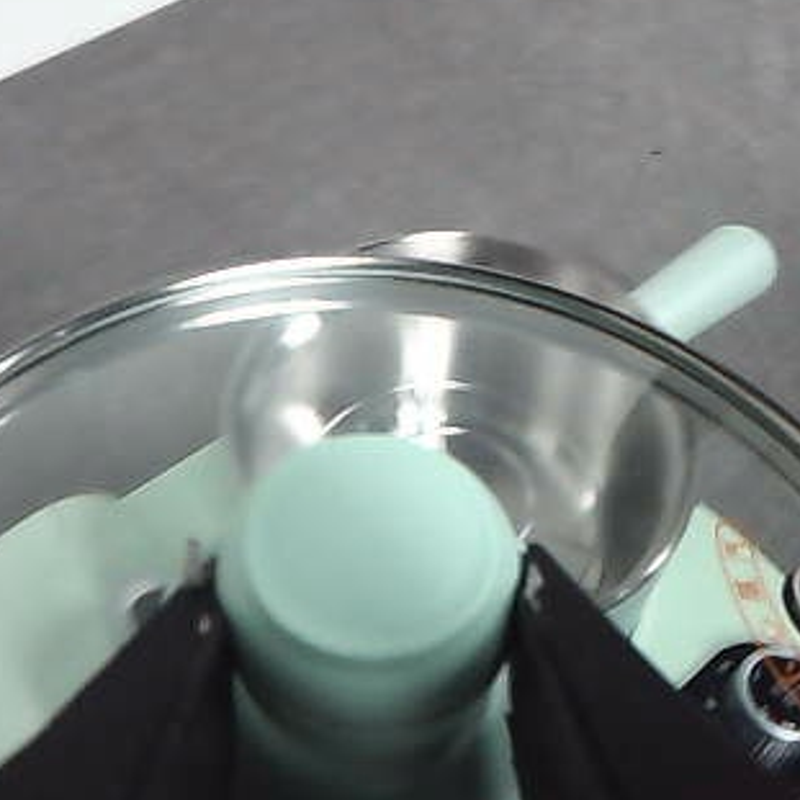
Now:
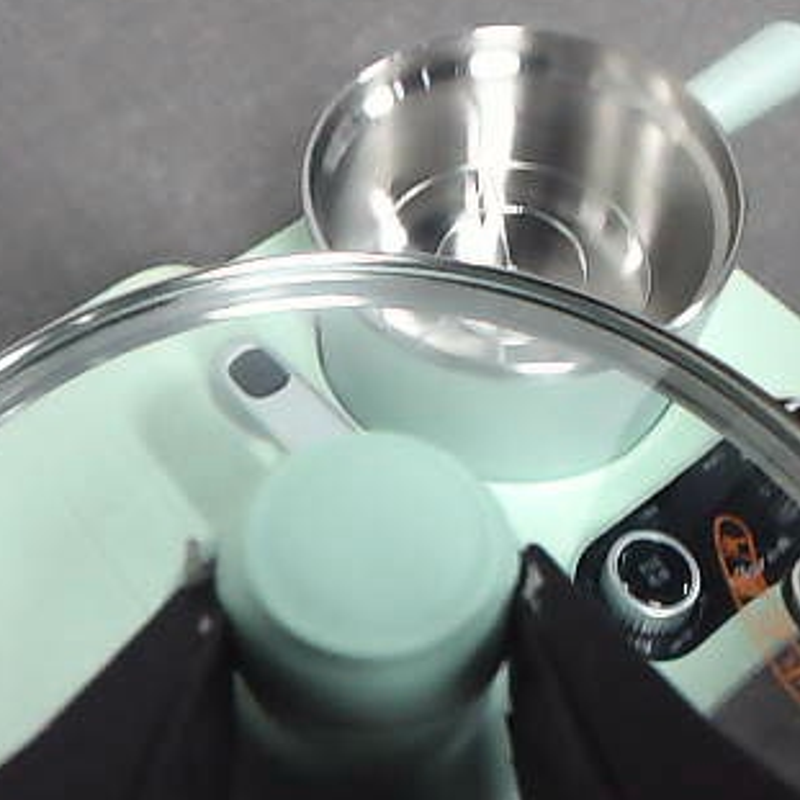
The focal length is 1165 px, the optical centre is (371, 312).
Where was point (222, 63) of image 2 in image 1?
[145, 239]
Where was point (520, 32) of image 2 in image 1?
[458, 237]
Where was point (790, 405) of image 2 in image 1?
[761, 652]
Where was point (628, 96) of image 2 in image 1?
hidden
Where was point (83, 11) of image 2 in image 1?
out of view
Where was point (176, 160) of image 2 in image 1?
hidden
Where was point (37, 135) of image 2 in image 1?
out of view
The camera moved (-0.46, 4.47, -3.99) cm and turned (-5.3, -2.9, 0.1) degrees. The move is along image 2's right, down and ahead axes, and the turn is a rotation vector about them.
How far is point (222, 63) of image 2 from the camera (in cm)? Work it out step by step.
Match in image 1: (145, 239)
Lens distortion: small
With the camera's turn undone = (145, 239) rotated by (5.3, 2.9, -0.1) degrees = (203, 131)
Parallax in y = 131 - 63 = 68 px
Pixels from centre = 131 - 312 = -181 px
Depth = (focal length * move down - pixels from centre * move ahead) / parallax = (1165 * 4.47 - (-181) * (-3.99)) / 68 = (5207.55 - 722.19) / 68 = 4485.36 / 68 = 66.0 cm
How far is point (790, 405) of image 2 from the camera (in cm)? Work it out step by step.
Match in image 1: (761, 652)
Lens distortion: small
With the camera's turn undone = (761, 652) rotated by (5.3, 2.9, -0.1) degrees = (819, 542)
Parallax in y = 542 - 405 = 137 px
Pixels from centre = 542 - 312 = 230 px
Depth = (focal length * move down - pixels from centre * move ahead) / parallax = (1165 * 4.47 - 230 * (-3.99)) / 137 = (5207.55 - (-917.7)) / 137 = 6125.25 / 137 = 44.7 cm
